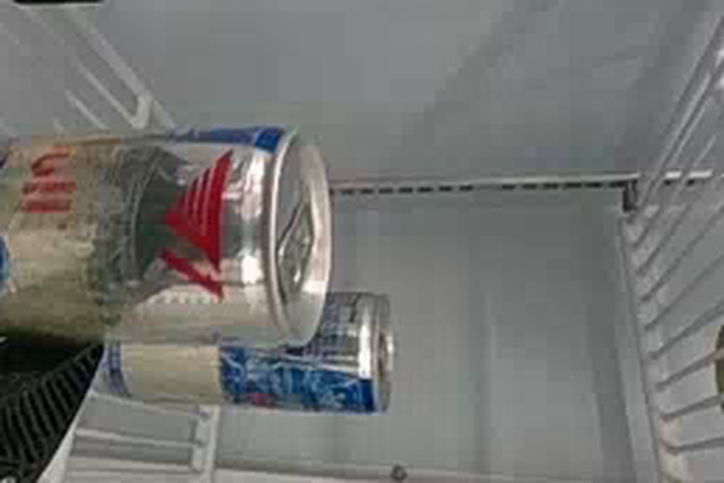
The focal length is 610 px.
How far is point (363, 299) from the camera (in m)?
0.269
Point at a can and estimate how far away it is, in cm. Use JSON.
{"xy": [40, 234], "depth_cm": 13.1}
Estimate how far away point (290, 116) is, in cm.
36.3
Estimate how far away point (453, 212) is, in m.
0.459
